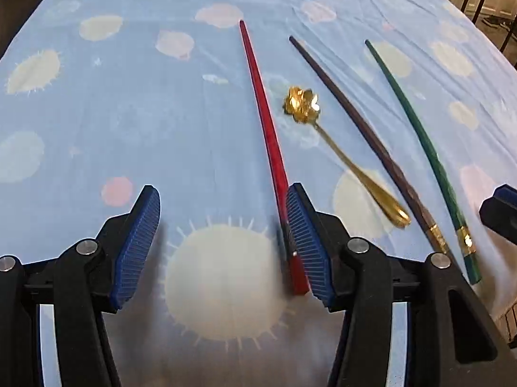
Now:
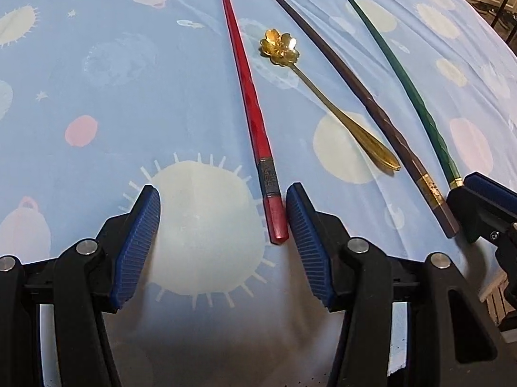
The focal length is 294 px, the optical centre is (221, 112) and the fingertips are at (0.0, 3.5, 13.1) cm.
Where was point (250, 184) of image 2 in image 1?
[275, 244]
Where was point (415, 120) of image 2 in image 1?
[427, 170]
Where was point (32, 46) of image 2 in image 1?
[59, 96]
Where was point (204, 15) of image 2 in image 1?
[228, 69]
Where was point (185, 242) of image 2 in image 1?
[218, 295]
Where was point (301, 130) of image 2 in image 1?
[322, 189]
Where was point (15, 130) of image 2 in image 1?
[50, 185]
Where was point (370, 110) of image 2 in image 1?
[385, 165]
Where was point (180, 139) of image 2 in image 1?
[211, 202]
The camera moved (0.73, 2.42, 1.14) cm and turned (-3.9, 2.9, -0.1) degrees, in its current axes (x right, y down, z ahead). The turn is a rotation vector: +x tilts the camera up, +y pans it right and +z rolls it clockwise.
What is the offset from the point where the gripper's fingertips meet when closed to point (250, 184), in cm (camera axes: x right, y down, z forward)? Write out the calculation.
In image 1: (275, 244)
Lens distortion: too large to triangulate
Estimated depth ≈ 13.2 cm
Right of the camera = (x - centre x) · depth / focal length = (250 - 221) · 13.2 / 294 = 1.3 cm
Down from the camera = (y - centre y) · depth / focal length = (184 - 112) · 13.2 / 294 = 3.2 cm
Offset = (right, down, depth) - fingertips = (1.3, 3.2, 13.2) - (0.0, 3.5, 13.1) = (1.3, -0.3, 0.1) cm
Would the fingertips close on that exact spot? yes
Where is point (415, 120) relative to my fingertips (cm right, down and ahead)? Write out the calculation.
In image 1: (427, 170)
Lens distortion: too large to triangulate
Estimated depth ≈ 16.1 cm
Right of the camera ≈ 12.6 cm
Down from the camera ≈ 0.5 cm
Offset = (right, down, depth) - fingertips = (12.6, 0.5, 16.1) - (0.0, 3.5, 13.1) = (12.6, -3.0, 3.0) cm
Would the fingertips close on that exact spot? no
